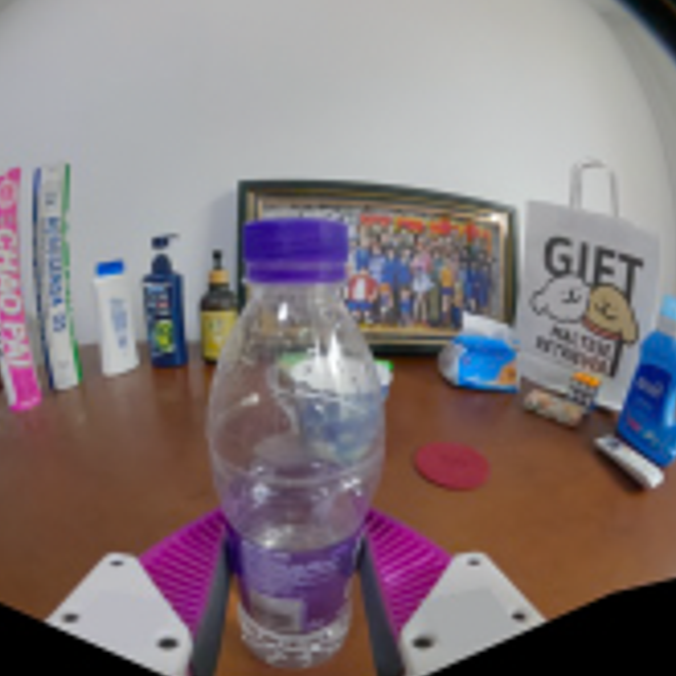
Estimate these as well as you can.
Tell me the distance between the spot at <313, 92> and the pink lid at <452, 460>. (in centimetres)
75.7 centimetres
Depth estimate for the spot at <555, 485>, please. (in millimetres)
323 millimetres
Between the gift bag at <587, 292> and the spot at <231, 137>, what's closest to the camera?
The gift bag at <587, 292>
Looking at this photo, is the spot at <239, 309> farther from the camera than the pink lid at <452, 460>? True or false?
True
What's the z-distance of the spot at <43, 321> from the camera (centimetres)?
42.9 centimetres
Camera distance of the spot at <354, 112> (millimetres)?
676 millimetres
